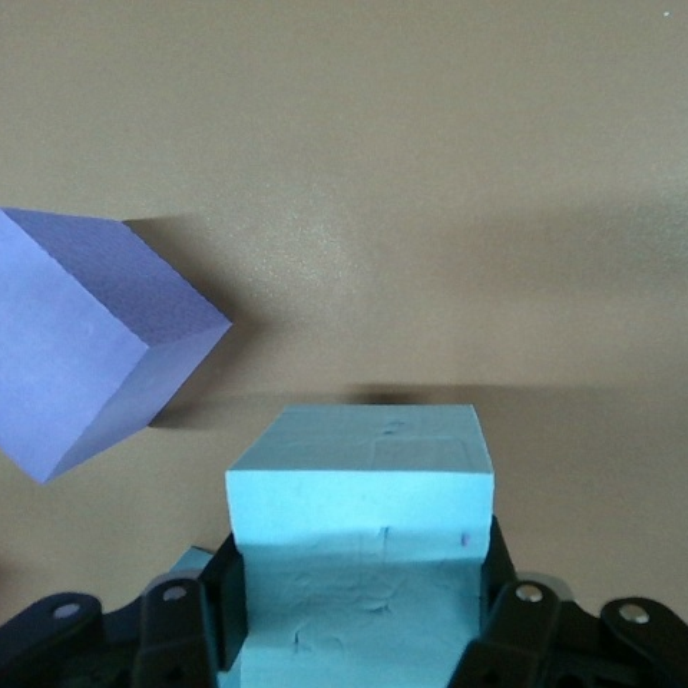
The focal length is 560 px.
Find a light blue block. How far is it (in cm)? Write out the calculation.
Position in the image: (361, 505)
Endpoints: (238, 546), (486, 546)
Apparent span = 486 − 238 = 248 px
Actual span ≈ 5.9 cm
Distance from the camera = focal length × actual span / apparent span = 560 × 5.9 / 248 = 13.3 cm
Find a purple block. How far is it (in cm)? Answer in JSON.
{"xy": [72, 330], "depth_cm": 16.3}
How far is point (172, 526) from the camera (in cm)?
23.6
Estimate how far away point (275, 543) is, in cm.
13.0
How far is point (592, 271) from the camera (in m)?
0.20
